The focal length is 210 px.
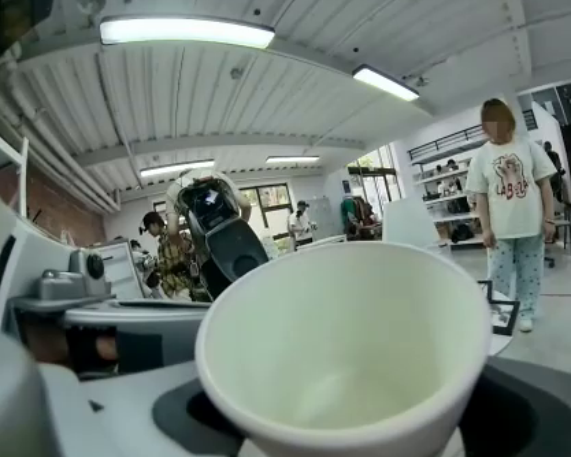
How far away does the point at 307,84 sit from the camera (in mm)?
2515

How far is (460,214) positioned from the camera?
2.792m

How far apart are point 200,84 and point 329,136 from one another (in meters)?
2.711

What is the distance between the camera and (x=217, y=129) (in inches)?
128.04

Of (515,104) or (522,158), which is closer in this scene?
(522,158)

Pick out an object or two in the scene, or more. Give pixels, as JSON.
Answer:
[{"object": "cup", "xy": [347, 361]}]

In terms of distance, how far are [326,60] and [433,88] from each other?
204.0 centimetres

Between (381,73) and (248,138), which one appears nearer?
(381,73)

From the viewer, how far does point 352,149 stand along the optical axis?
4.692 meters

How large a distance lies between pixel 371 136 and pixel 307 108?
78.97 inches

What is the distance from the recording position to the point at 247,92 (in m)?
2.528

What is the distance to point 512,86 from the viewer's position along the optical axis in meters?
1.724

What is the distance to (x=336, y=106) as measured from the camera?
10.206ft

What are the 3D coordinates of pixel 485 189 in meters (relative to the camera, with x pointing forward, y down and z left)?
(0.874, -0.284, -1.172)

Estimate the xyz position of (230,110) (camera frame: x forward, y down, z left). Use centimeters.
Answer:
(284.8, -163.8, 82.7)

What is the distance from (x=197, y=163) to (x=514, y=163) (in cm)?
382.4

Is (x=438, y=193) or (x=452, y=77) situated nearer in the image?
(x=452, y=77)

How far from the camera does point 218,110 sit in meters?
2.781
